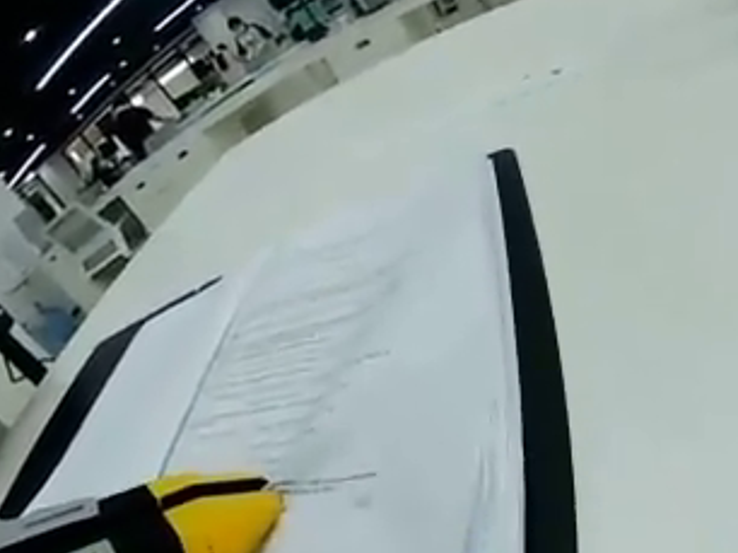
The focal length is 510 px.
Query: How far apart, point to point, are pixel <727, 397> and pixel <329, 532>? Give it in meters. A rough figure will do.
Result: 0.14
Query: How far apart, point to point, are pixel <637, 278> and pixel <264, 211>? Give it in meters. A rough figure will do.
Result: 0.43
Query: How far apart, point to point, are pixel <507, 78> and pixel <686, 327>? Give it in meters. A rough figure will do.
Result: 0.39
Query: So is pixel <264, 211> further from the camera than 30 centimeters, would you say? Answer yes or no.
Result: Yes.
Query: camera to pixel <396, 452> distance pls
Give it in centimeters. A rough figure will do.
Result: 17
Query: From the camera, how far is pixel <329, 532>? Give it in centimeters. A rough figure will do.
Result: 15
